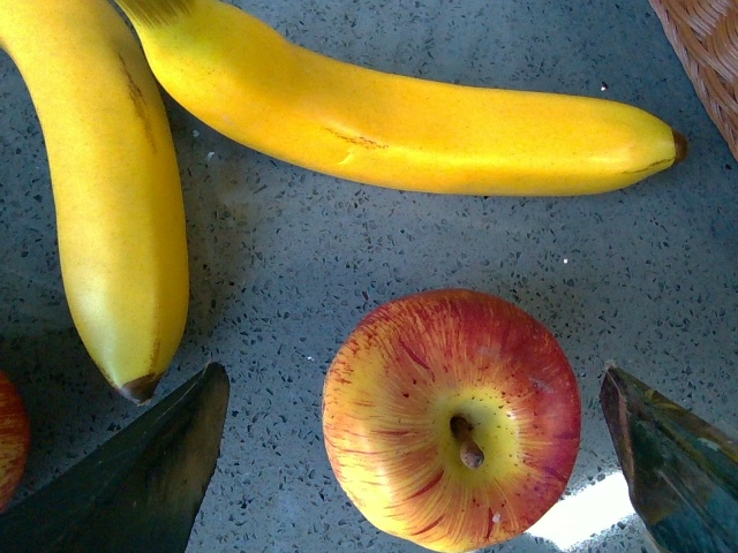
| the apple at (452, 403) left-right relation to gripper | right |
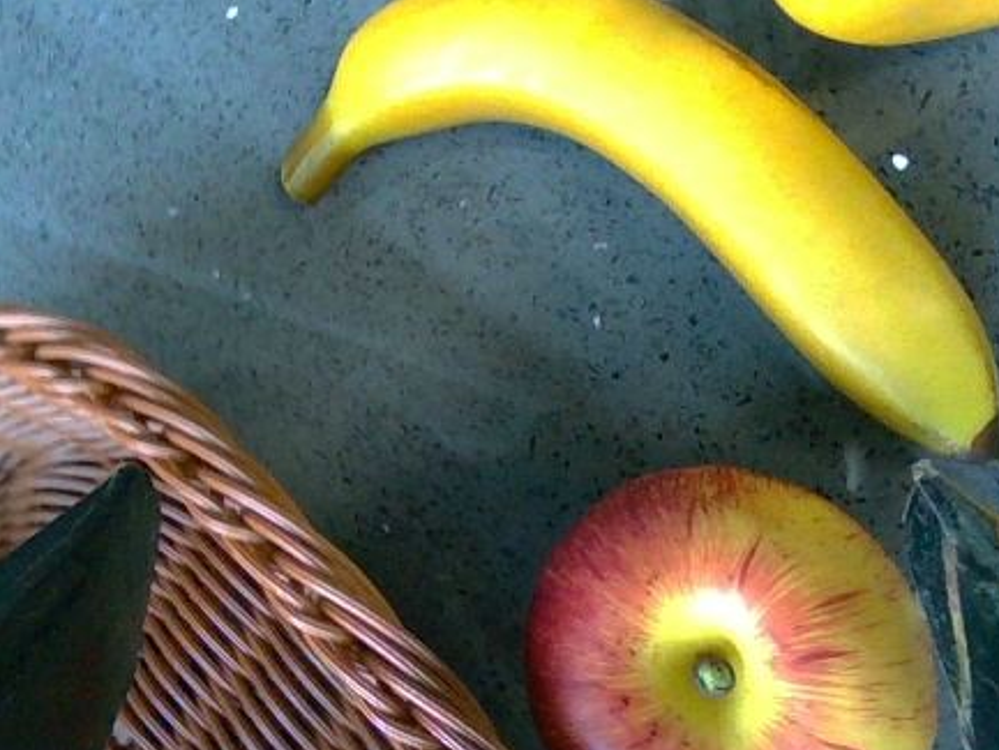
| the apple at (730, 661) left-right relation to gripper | right |
